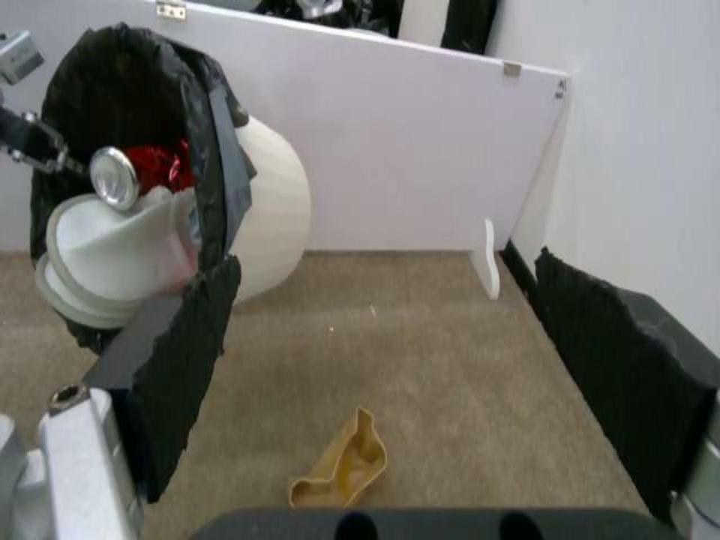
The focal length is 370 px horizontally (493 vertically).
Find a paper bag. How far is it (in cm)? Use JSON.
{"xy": [341, 464], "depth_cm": 59.2}
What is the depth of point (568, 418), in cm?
77.8
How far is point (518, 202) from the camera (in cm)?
99.8
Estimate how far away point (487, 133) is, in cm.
86.9
